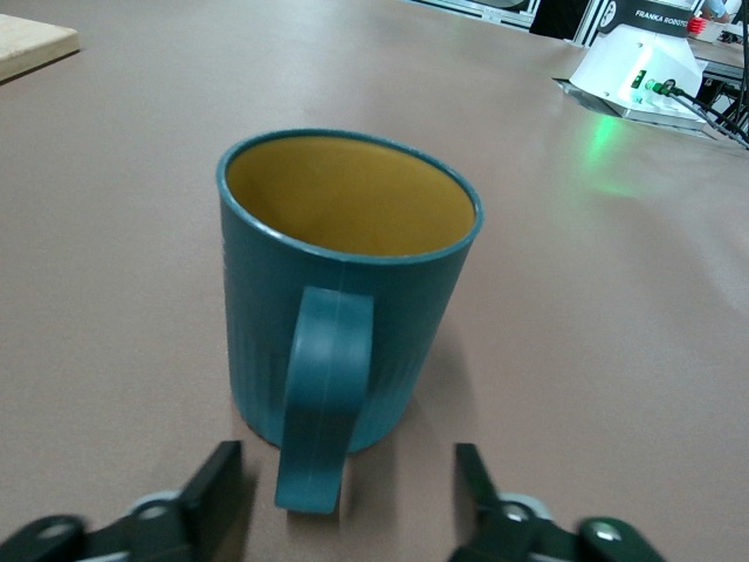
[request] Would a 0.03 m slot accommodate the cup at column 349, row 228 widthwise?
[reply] No
